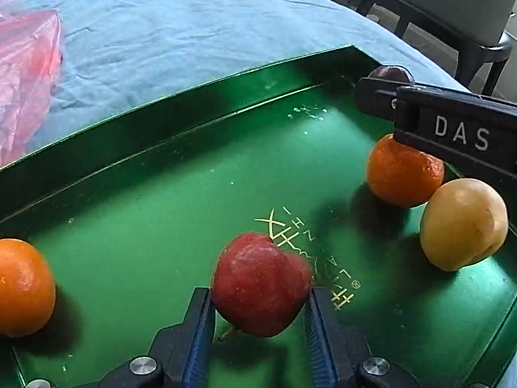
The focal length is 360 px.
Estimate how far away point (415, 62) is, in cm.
31.8
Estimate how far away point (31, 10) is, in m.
0.32
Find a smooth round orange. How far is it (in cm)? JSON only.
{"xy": [12, 285], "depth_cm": 11.3}
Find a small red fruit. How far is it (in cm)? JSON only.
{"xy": [259, 285], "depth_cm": 10.5}
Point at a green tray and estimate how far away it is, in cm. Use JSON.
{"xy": [131, 207], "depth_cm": 18.0}
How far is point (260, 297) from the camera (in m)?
0.10
